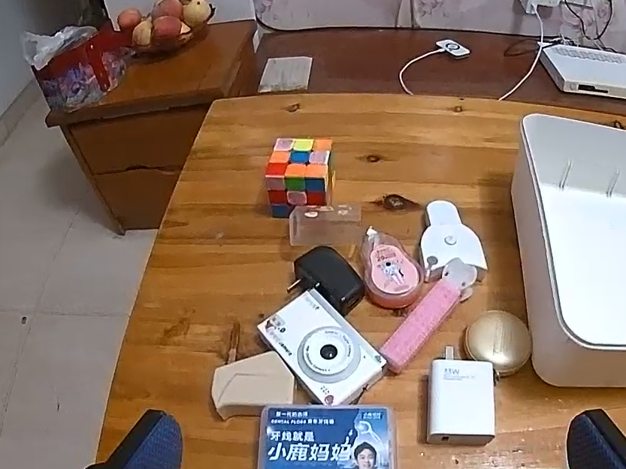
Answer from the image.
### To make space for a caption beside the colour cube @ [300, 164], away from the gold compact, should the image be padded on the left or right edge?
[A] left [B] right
[A]

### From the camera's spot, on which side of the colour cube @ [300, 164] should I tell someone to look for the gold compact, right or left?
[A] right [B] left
[A]

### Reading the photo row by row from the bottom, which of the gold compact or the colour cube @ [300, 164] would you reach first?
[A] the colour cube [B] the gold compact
[B]

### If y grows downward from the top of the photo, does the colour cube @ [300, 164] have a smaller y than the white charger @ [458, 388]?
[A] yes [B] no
[A]

